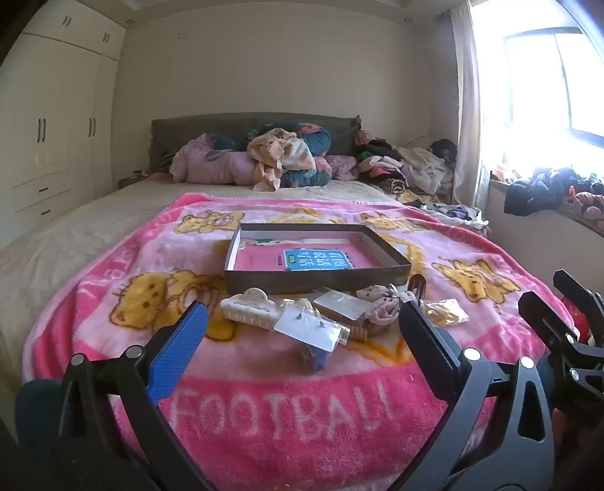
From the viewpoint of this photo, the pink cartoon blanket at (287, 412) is 171 millimetres away.
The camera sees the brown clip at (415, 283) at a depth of 346 millimetres.
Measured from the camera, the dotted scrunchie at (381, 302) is 260 millimetres away.
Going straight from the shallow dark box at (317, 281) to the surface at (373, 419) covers 208 millimetres.
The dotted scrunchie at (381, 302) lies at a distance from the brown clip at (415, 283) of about 126 millimetres.
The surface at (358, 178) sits 1934 millimetres from the camera.
